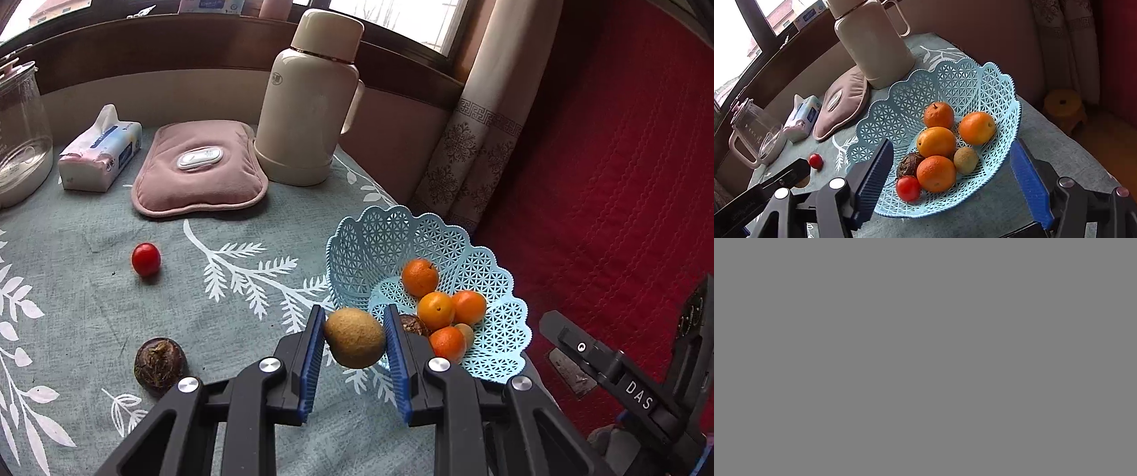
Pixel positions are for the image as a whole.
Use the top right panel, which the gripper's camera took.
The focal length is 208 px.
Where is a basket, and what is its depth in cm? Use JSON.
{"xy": [979, 80], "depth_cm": 26.5}
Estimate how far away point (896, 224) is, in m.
0.191
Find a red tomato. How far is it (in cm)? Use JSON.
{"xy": [908, 189], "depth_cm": 18.5}
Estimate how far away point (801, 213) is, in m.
0.060
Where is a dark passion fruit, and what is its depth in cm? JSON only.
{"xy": [909, 163], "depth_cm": 21.4}
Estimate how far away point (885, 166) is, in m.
0.102
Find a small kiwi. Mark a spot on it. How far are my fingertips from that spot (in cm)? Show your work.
Where the fingertips would meet: at (951, 146), depth ≈ 12.9 cm
Small kiwi: at (966, 160), depth ≈ 19.8 cm
Ahead = object depth - fingertip depth = 19.8 - 12.9 = 6.9 cm
Right of the fingertips ≈ 1.5 cm
Down from the fingertips ≈ 3.4 cm
Straight-line distance = √(ahead² + right² + down²) = √(6.9² + 1.5² + 3.4²) = 7.8 cm
